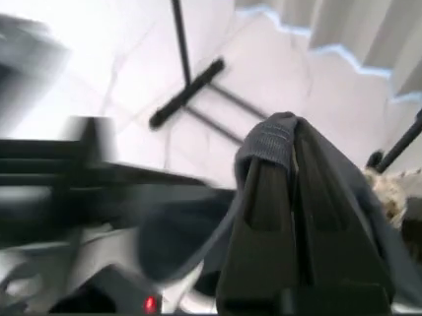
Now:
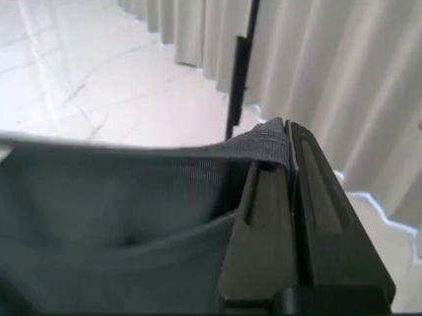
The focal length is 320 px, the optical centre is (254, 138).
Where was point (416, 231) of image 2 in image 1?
[390, 73]
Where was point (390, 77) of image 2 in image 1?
out of view
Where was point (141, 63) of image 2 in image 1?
out of view
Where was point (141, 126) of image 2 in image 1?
[76, 23]
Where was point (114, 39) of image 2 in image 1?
out of view
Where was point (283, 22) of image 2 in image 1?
out of view
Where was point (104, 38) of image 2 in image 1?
out of view
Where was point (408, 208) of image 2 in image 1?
[380, 49]
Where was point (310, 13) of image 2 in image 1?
out of view
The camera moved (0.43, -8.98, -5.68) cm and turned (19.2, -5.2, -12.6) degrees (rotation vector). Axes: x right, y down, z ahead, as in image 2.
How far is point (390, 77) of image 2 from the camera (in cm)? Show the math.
Match in image 1: out of view, so can't triangulate
Depth ≈ 117.1 cm
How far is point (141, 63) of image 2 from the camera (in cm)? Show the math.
Match in image 1: out of view, so can't triangulate
Depth ≈ 200.9 cm
